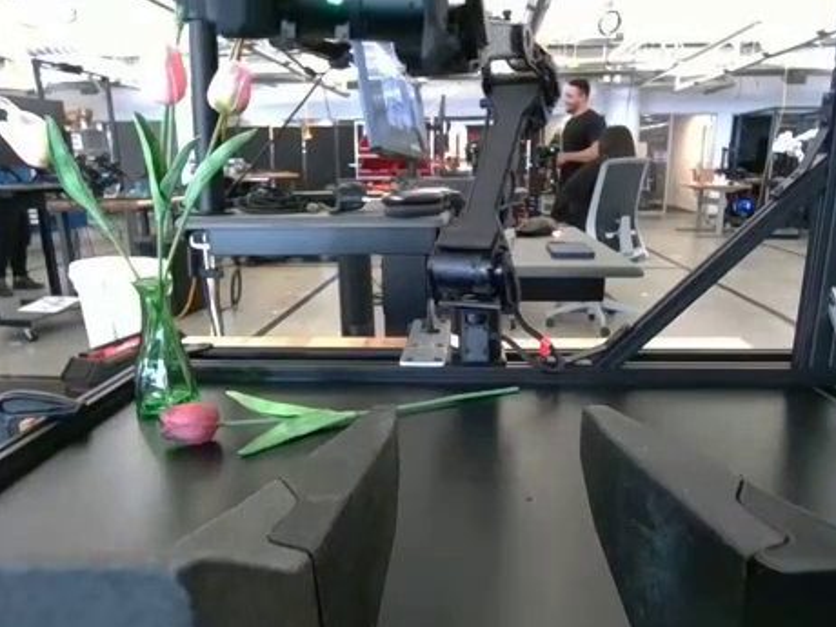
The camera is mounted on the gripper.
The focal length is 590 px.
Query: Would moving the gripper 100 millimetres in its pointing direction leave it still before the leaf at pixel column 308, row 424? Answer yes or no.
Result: yes
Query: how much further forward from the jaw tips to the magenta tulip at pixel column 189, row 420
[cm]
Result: 33.6 centimetres more.
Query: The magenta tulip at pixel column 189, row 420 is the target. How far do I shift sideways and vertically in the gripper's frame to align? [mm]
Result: You'd move 220 millimetres left and 185 millimetres down.
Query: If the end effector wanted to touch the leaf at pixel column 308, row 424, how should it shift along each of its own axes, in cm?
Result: The gripper should go 12.6 centimetres left, 20.0 centimetres down and 35.7 centimetres forward.
